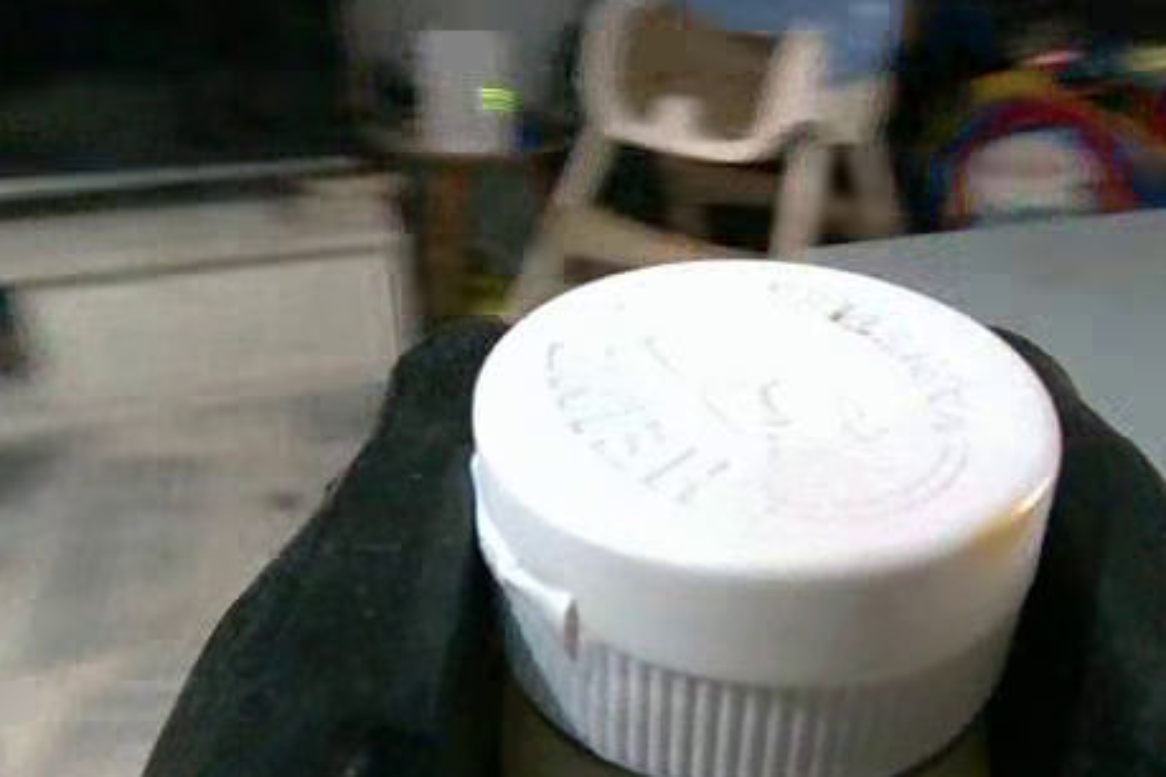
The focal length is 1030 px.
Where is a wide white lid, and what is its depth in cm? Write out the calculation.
Pixel: (760, 471)
Endpoints: (476, 472), (1055, 472)
Apparent size = 1055 - 476 = 579 px
Physical size ≈ 3.4 cm
Depth = focal length * physical size / apparent size = 1030 * 3.4 / 579 = 6.0 cm
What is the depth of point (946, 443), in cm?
6.3
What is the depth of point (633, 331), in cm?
6.7
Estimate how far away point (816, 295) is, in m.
0.07
